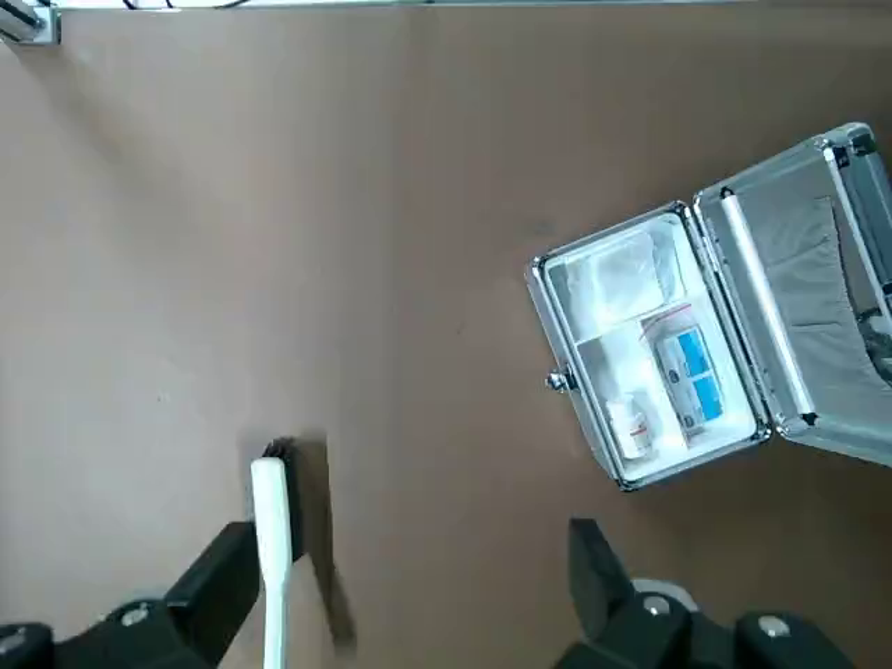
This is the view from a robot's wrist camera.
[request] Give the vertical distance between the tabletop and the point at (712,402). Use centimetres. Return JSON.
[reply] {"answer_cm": 9.0}
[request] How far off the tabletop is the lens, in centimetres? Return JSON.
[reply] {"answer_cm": 64.5}
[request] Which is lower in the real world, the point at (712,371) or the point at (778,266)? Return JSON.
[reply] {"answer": "point at (712,371)"}
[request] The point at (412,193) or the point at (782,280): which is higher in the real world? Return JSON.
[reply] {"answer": "point at (782,280)"}
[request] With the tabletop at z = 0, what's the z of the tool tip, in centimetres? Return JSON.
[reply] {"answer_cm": 49.3}
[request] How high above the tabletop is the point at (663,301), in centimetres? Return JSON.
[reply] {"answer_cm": 9.6}
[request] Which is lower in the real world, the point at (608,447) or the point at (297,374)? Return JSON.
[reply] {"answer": "point at (297,374)"}
